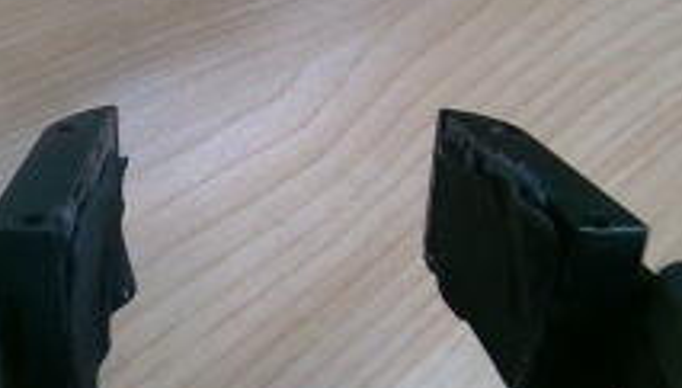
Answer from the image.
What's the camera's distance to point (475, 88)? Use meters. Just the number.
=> 0.21
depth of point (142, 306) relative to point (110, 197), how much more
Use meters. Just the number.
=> 0.05
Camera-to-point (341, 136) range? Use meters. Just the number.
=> 0.18
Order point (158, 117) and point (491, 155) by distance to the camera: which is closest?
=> point (491, 155)
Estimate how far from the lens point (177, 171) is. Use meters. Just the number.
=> 0.16
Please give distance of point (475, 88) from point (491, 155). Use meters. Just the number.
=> 0.13
